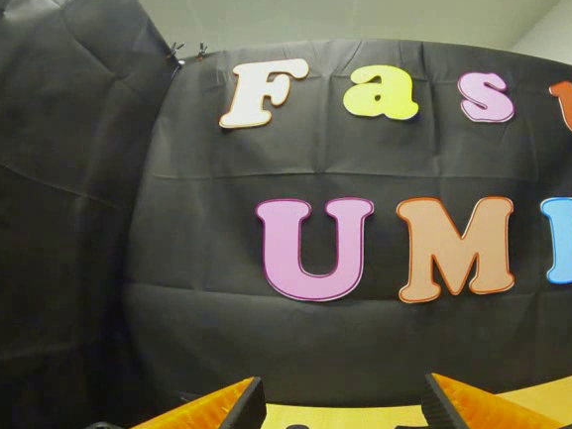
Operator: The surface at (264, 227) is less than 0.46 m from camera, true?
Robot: nope
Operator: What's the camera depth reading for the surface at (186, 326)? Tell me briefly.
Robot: It's roughly 0.827 m from the lens.
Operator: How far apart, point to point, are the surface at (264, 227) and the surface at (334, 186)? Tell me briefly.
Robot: approx 0.237 m
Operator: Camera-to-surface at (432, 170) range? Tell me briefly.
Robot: Depth: 0.823 m.
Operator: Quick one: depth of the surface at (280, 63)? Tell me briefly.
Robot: About 1.046 m from the camera.
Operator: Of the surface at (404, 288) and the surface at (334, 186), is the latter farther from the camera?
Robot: yep
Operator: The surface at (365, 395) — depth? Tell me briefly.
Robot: 0.693 m or so.
